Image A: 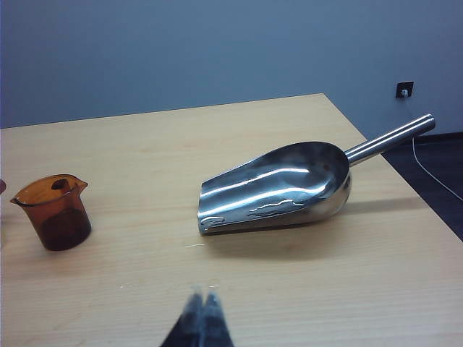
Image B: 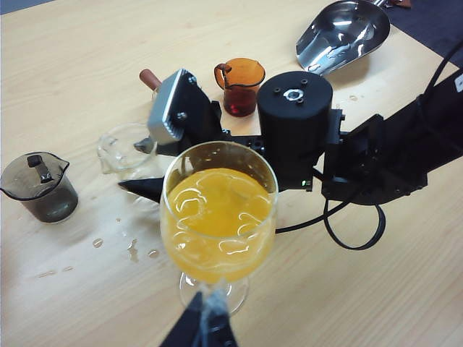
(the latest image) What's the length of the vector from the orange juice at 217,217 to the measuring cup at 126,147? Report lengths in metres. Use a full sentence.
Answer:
The 3D distance between the orange juice at 217,217 and the measuring cup at 126,147 comes to 0.19 metres.
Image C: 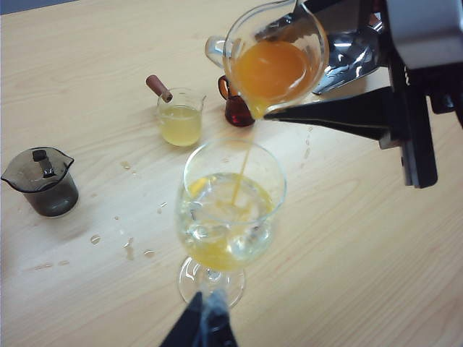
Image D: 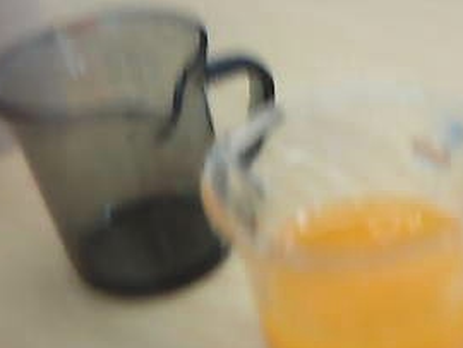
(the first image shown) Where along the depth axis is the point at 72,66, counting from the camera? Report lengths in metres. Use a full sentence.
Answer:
The distance between the lens and the point at 72,66 is 1.58 metres.
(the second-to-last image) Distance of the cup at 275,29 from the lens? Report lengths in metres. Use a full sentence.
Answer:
The camera sees the cup at 275,29 at a depth of 0.20 metres.
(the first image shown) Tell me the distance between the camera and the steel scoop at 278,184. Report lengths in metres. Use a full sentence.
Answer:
Measured from the camera, the steel scoop at 278,184 is 0.37 metres away.
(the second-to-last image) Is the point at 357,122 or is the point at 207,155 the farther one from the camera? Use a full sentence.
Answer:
Depth comparison of the point at 357,122 and the point at 207,155: the farther is the point at 207,155.
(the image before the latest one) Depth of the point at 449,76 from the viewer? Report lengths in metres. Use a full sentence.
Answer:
Relative to the camera, the point at 449,76 sits at a depth of 0.18 metres.
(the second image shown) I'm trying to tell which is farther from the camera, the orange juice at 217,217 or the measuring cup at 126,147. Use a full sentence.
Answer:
Depth comparison of the orange juice at 217,217 and the measuring cup at 126,147: the farther is the measuring cup.
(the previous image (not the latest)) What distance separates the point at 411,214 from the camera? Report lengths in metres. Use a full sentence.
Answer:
Looking through the camera, the point at 411,214 is about 0.45 metres away.
